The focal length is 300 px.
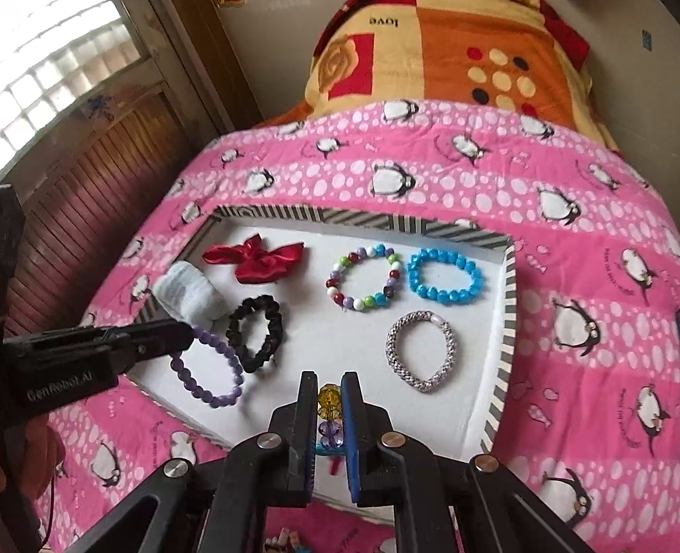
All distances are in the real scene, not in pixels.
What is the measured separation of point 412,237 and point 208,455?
0.261m

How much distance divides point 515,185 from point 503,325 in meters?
0.182

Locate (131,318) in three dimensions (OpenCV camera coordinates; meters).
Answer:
(-0.261, 0.047, 0.311)

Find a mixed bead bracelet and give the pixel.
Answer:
[363,279]

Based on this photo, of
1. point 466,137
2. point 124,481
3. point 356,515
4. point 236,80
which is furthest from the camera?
point 236,80

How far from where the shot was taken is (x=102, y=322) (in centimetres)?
32.1

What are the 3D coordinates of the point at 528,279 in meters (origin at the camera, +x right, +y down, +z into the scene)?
(0.169, -0.001, 0.233)

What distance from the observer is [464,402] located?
18.6cm

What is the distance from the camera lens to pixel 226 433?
0.205 m

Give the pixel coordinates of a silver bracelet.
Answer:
(419, 349)

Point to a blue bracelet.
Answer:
(443, 276)

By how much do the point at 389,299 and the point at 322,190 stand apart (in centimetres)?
17.8

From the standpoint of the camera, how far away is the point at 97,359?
0.095 metres

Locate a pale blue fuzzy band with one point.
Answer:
[189, 295]

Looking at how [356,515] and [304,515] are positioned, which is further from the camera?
[304,515]

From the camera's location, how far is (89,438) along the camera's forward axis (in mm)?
217

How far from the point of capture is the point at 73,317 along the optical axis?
424mm

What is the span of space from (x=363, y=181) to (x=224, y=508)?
0.347 m

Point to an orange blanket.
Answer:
[442, 40]

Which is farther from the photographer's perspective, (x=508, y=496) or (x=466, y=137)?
(x=466, y=137)

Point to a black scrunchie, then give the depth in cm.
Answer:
(256, 332), 26.0 cm

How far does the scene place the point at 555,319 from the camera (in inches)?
8.03

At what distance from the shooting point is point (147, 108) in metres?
0.497
